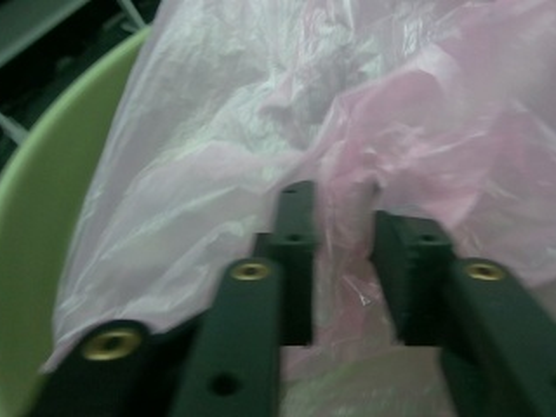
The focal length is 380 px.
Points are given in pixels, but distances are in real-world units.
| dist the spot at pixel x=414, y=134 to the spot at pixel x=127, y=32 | 213.0 cm |
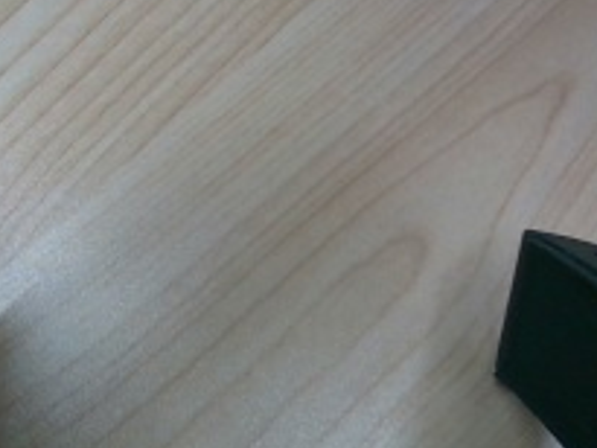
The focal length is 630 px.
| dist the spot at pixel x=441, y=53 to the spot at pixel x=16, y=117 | 8.5 cm |
